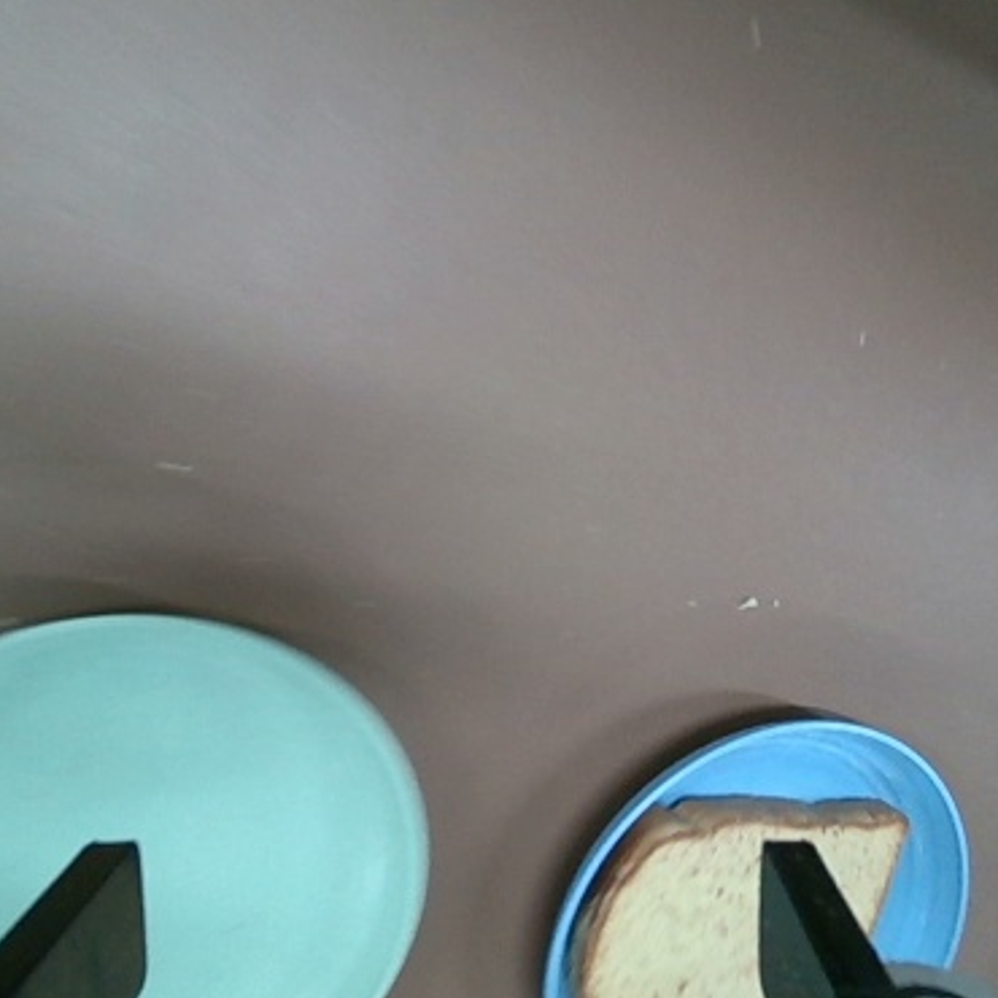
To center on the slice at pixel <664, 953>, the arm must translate right.
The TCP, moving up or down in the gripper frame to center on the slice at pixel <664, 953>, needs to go 14.4cm down.
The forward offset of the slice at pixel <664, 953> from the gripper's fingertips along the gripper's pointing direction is 22.3cm.
